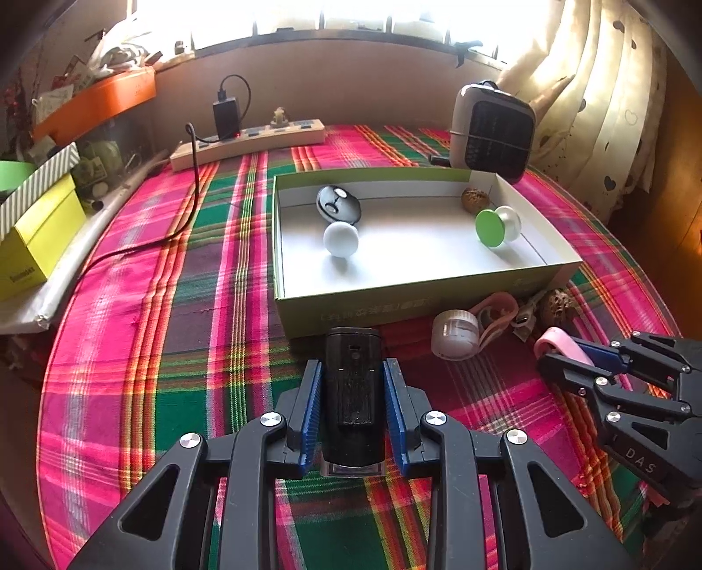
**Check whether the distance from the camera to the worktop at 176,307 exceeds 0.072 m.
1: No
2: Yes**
2: Yes

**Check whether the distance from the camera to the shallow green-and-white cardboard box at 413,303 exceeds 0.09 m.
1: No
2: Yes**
2: Yes

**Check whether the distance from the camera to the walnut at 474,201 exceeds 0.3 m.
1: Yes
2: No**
2: No

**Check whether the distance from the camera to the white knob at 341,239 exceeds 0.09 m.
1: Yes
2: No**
1: Yes

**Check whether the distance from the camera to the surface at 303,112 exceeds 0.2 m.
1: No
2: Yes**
2: Yes

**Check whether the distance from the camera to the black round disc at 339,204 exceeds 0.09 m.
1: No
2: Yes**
2: Yes

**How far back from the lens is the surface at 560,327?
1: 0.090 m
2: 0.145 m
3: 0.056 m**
2: 0.145 m

